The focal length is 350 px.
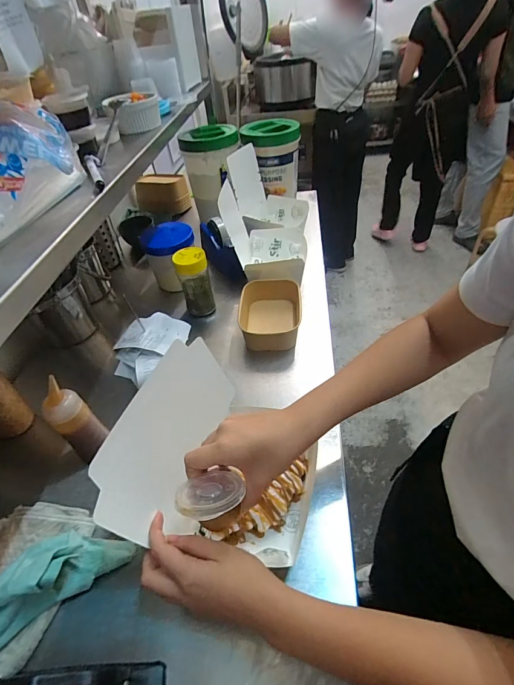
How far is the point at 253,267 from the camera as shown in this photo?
0.73 m

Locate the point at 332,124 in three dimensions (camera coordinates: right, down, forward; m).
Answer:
(0.374, -1.087, 1.725)

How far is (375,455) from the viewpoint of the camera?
1.33 m

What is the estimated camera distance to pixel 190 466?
348 mm

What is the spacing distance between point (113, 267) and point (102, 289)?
86 mm

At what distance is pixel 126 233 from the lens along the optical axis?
37.79 inches

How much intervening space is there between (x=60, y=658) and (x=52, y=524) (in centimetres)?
14.3

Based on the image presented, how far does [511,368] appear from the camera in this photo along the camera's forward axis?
0.28 m

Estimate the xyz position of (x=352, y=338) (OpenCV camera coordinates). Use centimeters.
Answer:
(49.6, -2.0, 180.8)

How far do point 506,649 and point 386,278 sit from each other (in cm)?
193.6

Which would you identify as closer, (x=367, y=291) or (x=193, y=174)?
(x=193, y=174)

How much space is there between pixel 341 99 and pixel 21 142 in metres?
1.75

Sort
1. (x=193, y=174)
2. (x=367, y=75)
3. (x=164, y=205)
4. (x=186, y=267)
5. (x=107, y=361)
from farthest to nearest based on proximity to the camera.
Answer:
(x=367, y=75)
(x=164, y=205)
(x=193, y=174)
(x=107, y=361)
(x=186, y=267)

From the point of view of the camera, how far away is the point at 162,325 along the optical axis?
26.70 inches

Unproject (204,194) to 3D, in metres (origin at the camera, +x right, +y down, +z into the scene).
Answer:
(-0.148, -0.413, 0.970)

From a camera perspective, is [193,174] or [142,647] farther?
[193,174]

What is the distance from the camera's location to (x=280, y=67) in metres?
1.81

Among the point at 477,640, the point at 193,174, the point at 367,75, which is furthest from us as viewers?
the point at 367,75

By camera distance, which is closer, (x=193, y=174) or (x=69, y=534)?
(x=69, y=534)

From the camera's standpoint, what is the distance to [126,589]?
41.6 cm

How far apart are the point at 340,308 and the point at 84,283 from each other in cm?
146.9

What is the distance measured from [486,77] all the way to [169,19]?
163.2 centimetres

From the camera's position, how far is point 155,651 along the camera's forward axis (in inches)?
14.46
